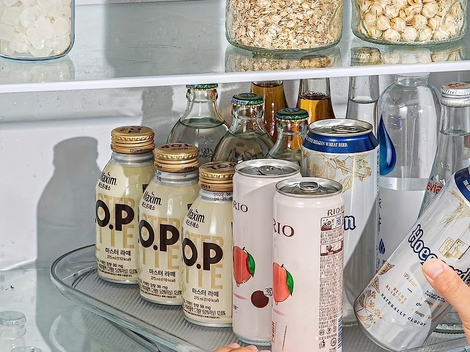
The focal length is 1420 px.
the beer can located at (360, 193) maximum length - 16.7cm
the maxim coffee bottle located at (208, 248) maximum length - 13.7cm
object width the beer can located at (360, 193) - 6.4cm
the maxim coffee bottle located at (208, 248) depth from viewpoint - 119.1cm
